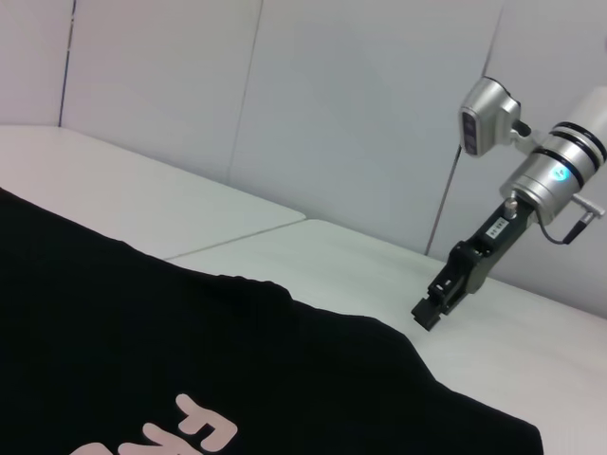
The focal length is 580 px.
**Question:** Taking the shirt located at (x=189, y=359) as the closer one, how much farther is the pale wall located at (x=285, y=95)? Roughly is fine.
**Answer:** About 0.51 metres.

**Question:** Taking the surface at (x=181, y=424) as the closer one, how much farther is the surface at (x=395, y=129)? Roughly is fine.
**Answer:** About 0.52 metres.

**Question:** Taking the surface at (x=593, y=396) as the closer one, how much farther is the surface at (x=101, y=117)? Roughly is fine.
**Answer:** About 0.55 metres.

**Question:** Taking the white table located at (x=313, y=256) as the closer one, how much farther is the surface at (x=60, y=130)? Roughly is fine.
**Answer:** About 0.34 metres.

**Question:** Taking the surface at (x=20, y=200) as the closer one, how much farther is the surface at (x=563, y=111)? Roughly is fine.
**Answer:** About 0.12 metres.

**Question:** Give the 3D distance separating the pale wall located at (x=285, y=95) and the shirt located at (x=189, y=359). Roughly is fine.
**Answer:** It's about 0.61 metres.

